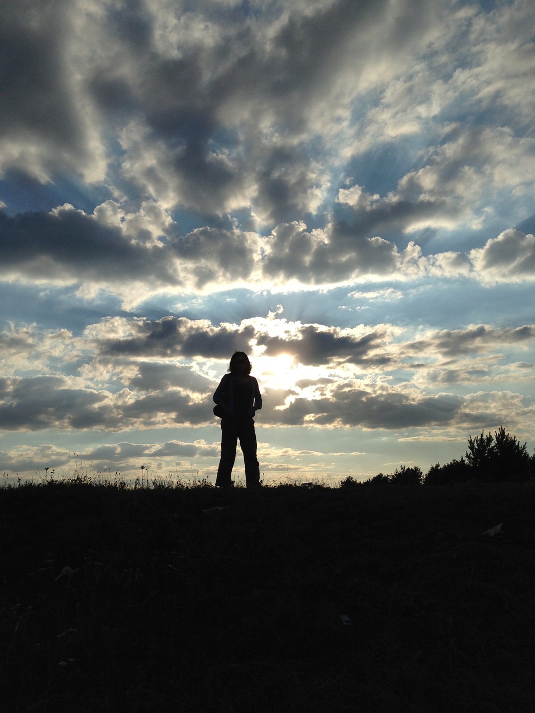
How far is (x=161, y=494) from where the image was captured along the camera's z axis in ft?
29.2

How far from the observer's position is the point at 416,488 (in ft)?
32.8

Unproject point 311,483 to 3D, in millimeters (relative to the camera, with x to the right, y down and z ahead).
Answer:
(891, 2561, 11148)

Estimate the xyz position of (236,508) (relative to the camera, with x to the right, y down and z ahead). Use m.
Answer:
(-0.46, 2.22, 8.09)

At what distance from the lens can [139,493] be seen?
9164 mm

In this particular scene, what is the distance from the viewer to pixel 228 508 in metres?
8.12

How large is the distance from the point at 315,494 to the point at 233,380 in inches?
144

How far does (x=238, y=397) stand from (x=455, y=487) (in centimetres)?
467

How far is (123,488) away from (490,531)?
6198mm

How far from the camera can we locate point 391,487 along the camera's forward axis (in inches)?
400

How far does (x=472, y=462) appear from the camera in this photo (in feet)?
55.7

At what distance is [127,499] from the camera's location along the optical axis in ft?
28.6

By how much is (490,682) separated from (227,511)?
4190 mm

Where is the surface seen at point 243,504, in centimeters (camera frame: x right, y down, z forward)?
(-36, 221, 827)

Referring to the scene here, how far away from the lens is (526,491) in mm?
9047

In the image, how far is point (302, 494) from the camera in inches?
358
